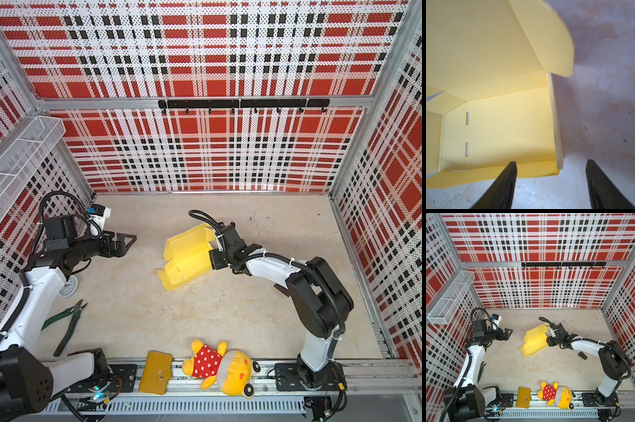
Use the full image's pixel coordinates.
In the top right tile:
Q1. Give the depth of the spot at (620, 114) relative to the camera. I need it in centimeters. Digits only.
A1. 13.6

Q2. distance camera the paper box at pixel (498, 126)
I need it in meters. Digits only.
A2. 0.191

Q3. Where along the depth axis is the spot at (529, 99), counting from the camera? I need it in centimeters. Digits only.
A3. 18.1

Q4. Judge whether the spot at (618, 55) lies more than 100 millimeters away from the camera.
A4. Yes.

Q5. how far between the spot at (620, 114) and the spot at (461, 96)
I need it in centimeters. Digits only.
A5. 23.0

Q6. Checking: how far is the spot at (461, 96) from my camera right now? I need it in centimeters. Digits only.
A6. 19.8

